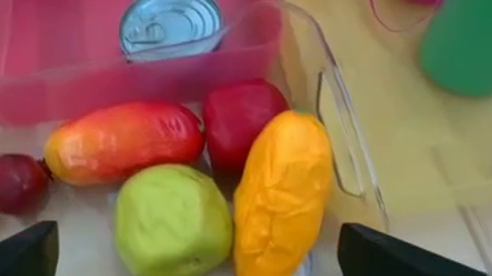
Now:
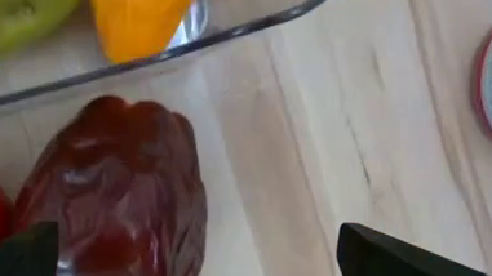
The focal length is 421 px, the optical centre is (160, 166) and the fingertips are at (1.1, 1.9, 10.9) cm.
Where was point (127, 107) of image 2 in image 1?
out of view
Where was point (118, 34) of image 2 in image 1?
out of view
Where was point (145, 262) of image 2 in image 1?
out of view
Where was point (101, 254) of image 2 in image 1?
out of view
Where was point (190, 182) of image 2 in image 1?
out of view
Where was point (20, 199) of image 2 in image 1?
out of view
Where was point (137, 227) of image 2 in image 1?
out of view
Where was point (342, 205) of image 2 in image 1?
out of view
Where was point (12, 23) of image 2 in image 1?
[186, 269]
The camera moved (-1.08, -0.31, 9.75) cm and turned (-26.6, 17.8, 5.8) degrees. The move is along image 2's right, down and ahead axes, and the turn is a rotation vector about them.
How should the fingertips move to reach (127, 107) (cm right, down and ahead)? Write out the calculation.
In image 1: out of view, so can't triangulate
Depth ≈ 15.8 cm
Right of the camera = (x − centre x) × depth ÷ focal length = (127 − 160) × 15.8 ÷ 421 = -1.2 cm
Down from the camera = (y − centre y) × depth ÷ focal length = (107 − 166) × 15.8 ÷ 421 = -2.2 cm
From the fingertips = (right, down, depth) − fingertips = (-1.2, -2.2, 15.8) − (1.1, 1.9, 10.9) = (-2.3, -4.1, 4.9) cm
Between the fingers? no
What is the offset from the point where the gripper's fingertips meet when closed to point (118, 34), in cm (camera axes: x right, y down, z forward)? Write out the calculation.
In image 1: out of view, so can't triangulate
Depth ≈ 16.0 cm
Right of the camera = (x − centre x) × depth ÷ focal length = (118 − 160) × 16.0 ÷ 421 = -1.6 cm
Down from the camera = (y − centre y) × depth ÷ focal length = (34 − 166) × 16.0 ÷ 421 = -5.0 cm
From the fingertips = (right, down, depth) − fingertips = (-1.6, -5.0, 16.0) − (1.1, 1.9, 10.9) = (-2.7, -6.9, 5.1) cm
Between the fingers? no
